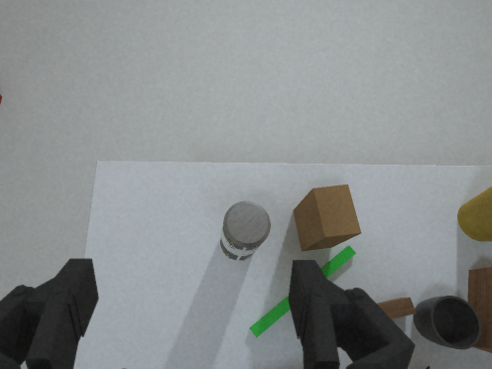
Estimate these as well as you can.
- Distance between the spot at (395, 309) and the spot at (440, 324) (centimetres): 7.4
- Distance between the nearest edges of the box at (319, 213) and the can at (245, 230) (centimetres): 6.3
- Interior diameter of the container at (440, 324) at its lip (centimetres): 5.6
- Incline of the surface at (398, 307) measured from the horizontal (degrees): 1
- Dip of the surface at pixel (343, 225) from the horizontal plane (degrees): 0
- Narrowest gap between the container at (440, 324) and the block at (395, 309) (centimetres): 0.6
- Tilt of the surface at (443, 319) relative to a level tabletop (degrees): 0
